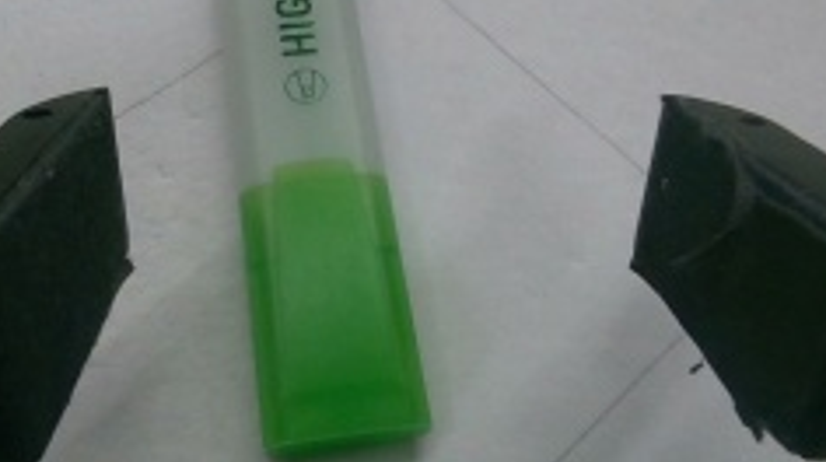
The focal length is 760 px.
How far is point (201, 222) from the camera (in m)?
0.131
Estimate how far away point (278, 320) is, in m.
0.112
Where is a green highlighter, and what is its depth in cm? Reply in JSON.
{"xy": [341, 379], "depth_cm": 10.9}
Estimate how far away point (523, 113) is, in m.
0.141
